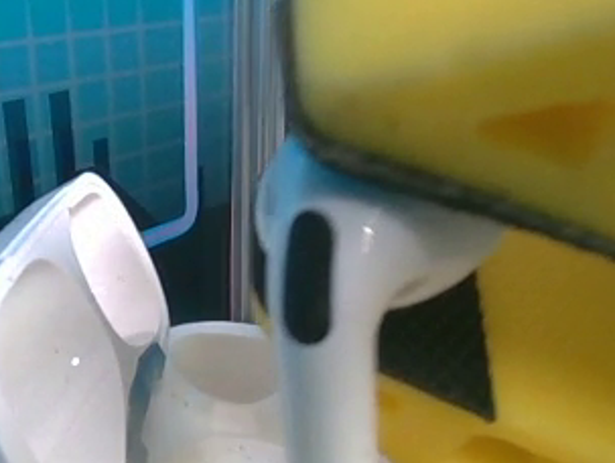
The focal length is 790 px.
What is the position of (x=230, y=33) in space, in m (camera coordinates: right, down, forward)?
(-0.074, -0.185, 0.753)

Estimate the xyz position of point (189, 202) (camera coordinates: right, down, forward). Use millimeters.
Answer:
(-114, -28, 756)

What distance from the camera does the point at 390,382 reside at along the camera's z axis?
2.55 inches

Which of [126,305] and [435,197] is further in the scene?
[126,305]

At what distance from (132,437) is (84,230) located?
0.076 feet

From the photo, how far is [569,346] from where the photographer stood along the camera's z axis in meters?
0.068

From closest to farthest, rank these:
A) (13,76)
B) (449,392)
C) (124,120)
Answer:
(449,392) → (13,76) → (124,120)

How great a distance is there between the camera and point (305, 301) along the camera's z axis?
4.6 cm

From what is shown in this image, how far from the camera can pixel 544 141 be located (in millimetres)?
39

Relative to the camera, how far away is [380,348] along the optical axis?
0.064 meters

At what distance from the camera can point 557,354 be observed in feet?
0.221

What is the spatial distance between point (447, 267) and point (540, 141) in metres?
0.012

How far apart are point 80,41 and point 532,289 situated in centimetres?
59.4

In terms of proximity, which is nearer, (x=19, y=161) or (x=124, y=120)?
(x=19, y=161)

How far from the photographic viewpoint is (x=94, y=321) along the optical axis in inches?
2.95

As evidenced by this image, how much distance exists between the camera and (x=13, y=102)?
1.868 feet

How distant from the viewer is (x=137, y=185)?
69.4cm

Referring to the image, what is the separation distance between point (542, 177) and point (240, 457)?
0.138 ft

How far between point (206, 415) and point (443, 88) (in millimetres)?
50

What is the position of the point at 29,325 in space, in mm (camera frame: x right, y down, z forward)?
(-22, 8, 61)

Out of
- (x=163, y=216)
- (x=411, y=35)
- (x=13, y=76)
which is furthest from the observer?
(x=163, y=216)

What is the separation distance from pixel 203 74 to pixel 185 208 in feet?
0.413

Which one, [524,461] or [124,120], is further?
[124,120]
